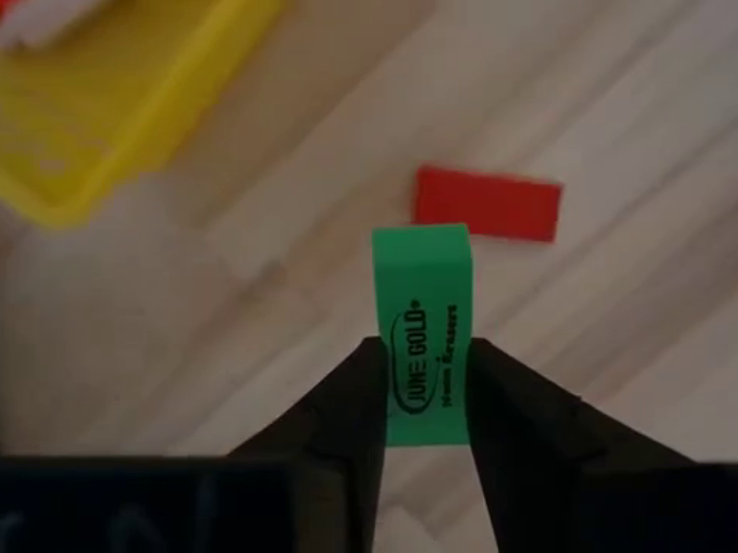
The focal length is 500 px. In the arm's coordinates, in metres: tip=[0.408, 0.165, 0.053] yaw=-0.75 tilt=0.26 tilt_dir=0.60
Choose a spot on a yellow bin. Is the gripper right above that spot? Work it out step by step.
Yellow bin: at (93, 106)
Where the gripper would land: (433, 367)
Gap right in the picture: about -0.096 m
Gap up in the picture: about 0.068 m
Picture right, in the arm's axes = (cos(yaw), sin(yaw)) = (cos(-0.75), sin(-0.75)) = (0.732, -0.682)
Picture up, in the arm's axes = (-sin(yaw), cos(yaw)) = (0.682, 0.732)
Move = gap right * picture right + gap up * picture up = -0.096 * (0.732, -0.682) + 0.068 * (0.682, 0.732) = (-0.024, 0.115) m
Target = tip + move = (0.408, 0.165) + (-0.024, 0.115) = (0.384, 0.280) m
Distance to move = sqrt((-0.024)^2 + 0.115^2) = 0.117 m
Lined up (within 0.02 m)? 0.117 >= 0.02, so no
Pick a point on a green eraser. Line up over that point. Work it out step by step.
Green eraser: at (422, 346)
Where the gripper would land: (433, 367)
Gap right in the picture: about -0.004 m
Gap up in the picture: about 0.007 m
Picture right, in the arm's axes = (cos(yaw), sin(yaw)) = (cos(-0.75), sin(-0.75)) = (0.732, -0.682)
Picture up, in the arm's axes = (-sin(yaw), cos(yaw)) = (0.682, 0.732)
Move = gap right * picture right + gap up * picture up = -0.004 * (0.732, -0.682) + 0.007 * (0.682, 0.732) = (0.002, 0.008) m
Target = tip + move = (0.408, 0.165) + (0.002, 0.008) = (0.410, 0.173) m
Distance to move = sqrt(0.002^2 + 0.008^2) = 0.008 m
Lined up before moving (within 0.02 m)? 0.008 < 0.02, so yes
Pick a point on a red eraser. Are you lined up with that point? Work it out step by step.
Red eraser: at (486, 203)
Where the gripper would land: (433, 367)
Gap right in the picture: about 0.025 m
Gap up in the picture: about 0.039 m
Picture right, in the arm's axes = (cos(yaw), sin(yaw)) = (cos(-0.75), sin(-0.75)) = (0.732, -0.682)
Picture up, in the arm's axes = (-sin(yaw), cos(yaw)) = (0.682, 0.732)
Move = gap right * picture right + gap up * picture up = 0.025 * (0.732, -0.682) + 0.039 * (0.682, 0.732) = (0.045, 0.011) m
Target = tip + move = (0.408, 0.165) + (0.045, 0.011) = (0.453, 0.176) m
Distance to move = sqrt(0.045^2 + 0.011^2) = 0.046 m
Lined up (within 0.02 m)? 0.046 >= 0.02, so no
